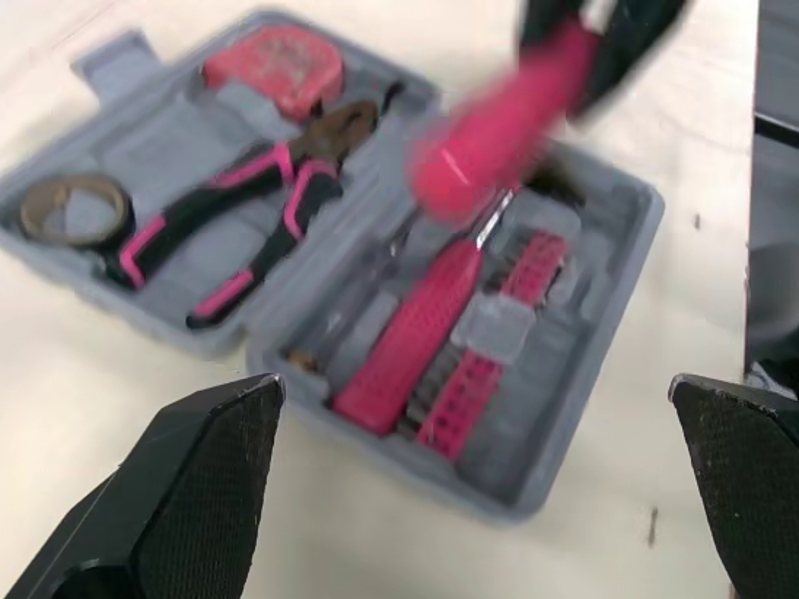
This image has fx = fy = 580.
Side to side, the width of the pink driver at (417, 327) is about 2.1 cm.
The range from the camera to the tape roll at (61, 204) is 23.4 cm.
From the lens, the pink driver at (417, 327) is about 22.1 cm away.
